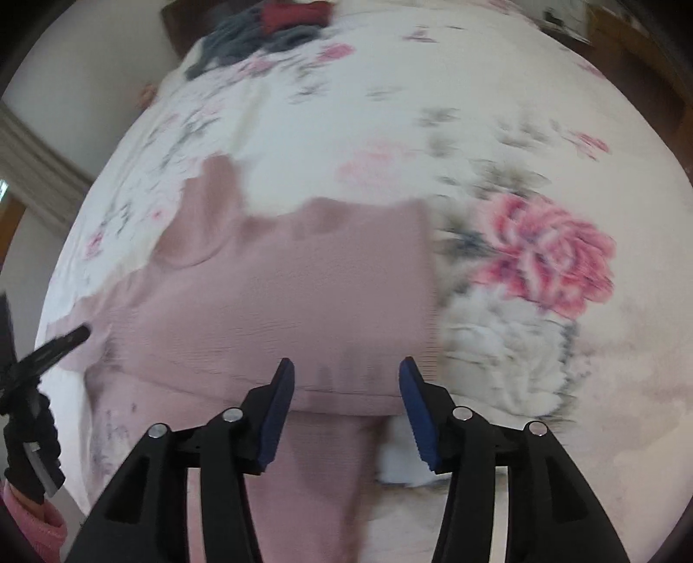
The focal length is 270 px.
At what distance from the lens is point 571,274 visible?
136mm

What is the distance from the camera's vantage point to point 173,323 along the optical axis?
251mm

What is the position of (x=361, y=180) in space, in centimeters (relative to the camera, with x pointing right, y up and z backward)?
(1.4, 10.7, -23.5)

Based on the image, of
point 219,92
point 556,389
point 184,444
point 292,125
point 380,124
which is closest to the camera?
point 184,444

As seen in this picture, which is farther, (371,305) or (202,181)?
(202,181)

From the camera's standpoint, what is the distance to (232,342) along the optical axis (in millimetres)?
212

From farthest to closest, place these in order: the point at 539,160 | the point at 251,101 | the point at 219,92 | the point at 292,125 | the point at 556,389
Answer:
the point at 219,92 > the point at 251,101 > the point at 292,125 > the point at 539,160 > the point at 556,389

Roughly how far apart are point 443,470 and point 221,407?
7.48 inches

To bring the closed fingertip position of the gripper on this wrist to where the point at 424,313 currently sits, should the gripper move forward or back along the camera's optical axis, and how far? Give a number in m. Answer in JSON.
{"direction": "forward", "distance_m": 0.039}

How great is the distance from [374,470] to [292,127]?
402mm

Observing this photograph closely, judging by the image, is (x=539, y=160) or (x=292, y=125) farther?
(x=292, y=125)

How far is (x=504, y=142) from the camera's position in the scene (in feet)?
0.622

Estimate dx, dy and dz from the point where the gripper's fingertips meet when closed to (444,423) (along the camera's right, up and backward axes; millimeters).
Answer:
(30, -5, 56)

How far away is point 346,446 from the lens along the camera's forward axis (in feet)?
0.492

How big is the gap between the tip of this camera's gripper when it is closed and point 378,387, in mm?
41

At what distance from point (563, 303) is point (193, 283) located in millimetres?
343

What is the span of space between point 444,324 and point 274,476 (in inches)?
6.40

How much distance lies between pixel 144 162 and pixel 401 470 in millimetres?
785

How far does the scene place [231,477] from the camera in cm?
5.0

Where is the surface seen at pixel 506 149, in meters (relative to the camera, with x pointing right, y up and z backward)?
(0.149, 0.135, -0.187)

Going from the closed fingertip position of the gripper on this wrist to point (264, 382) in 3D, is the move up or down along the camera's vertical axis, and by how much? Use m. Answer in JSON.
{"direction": "down", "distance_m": 0.030}

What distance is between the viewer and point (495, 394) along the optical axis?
0.439 ft

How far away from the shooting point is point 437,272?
0.178 m

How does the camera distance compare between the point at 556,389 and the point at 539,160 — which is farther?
the point at 539,160

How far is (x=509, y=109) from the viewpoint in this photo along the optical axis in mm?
200

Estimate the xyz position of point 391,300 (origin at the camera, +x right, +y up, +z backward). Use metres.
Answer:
(0.031, -0.004, -0.179)

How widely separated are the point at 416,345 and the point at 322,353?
6.4 cm
